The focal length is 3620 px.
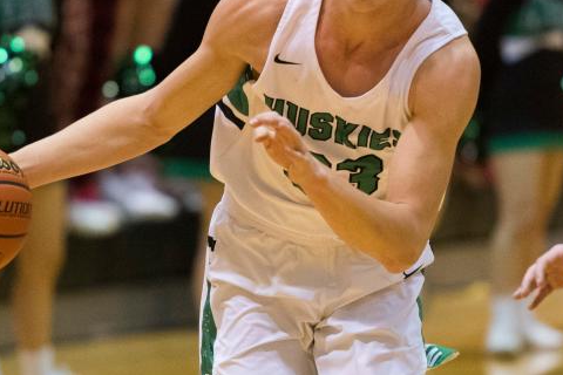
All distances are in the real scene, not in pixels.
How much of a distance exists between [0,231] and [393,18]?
942mm

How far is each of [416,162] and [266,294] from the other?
0.65m

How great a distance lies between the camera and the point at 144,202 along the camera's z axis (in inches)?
722

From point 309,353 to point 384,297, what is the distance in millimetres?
205

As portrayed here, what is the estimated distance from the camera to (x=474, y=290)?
2212 cm

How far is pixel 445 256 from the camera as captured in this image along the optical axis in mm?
21721

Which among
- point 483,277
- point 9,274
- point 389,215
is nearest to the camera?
point 389,215

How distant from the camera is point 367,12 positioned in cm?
754

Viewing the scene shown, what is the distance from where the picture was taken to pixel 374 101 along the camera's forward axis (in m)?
7.48

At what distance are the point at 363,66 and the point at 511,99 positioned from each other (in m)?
10.2

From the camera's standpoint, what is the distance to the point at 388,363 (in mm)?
7693

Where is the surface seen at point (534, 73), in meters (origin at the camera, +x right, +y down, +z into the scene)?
(1.26, -0.57, 17.93)

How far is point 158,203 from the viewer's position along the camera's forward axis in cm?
1845

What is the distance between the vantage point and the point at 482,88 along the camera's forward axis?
17911 mm

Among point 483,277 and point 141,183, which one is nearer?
point 141,183

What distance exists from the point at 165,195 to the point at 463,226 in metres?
3.48

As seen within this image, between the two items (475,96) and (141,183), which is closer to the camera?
(475,96)

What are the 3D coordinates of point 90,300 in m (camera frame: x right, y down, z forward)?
(-0.96, 0.57, 18.25)

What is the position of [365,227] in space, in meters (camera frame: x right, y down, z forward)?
(0.16, 0.08, 6.94)

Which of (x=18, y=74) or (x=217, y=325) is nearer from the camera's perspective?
(x=217, y=325)

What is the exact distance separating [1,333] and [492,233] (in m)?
5.42

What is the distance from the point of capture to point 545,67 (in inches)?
708

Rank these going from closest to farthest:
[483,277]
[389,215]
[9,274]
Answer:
[389,215]
[9,274]
[483,277]
